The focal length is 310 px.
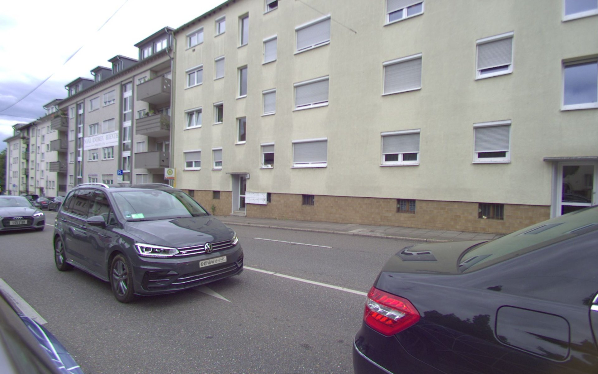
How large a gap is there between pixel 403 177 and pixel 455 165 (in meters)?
1.92

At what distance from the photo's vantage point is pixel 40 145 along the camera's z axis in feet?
159

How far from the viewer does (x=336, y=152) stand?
1449 cm

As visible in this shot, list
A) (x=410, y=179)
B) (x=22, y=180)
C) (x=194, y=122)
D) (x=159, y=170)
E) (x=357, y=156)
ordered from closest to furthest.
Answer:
(x=410, y=179)
(x=357, y=156)
(x=194, y=122)
(x=159, y=170)
(x=22, y=180)

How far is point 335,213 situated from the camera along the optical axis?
47.7ft

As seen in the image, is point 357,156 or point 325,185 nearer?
point 357,156

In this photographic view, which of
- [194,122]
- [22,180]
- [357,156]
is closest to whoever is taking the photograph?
[357,156]

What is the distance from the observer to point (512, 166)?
10248 mm

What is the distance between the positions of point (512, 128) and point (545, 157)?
52.3 inches

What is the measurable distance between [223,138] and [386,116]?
1081cm

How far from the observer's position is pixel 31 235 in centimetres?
1117

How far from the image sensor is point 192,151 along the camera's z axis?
868 inches

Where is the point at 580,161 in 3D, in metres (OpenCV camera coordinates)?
(8.76, -0.72, 9.51)

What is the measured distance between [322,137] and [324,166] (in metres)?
1.36

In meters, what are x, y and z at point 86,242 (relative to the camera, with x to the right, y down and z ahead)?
(-3.33, 0.87, 4.97)

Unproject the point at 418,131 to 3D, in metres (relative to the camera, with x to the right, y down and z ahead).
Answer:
(4.89, -2.07, 12.24)

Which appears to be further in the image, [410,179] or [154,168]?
[154,168]

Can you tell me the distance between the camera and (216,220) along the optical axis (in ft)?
17.0

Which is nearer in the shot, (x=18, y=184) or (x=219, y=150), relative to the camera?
(x=219, y=150)

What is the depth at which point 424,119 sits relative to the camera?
12.0 meters

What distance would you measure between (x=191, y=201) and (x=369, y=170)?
9.33 meters

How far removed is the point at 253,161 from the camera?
59.2ft

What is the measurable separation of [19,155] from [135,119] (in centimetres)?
4668
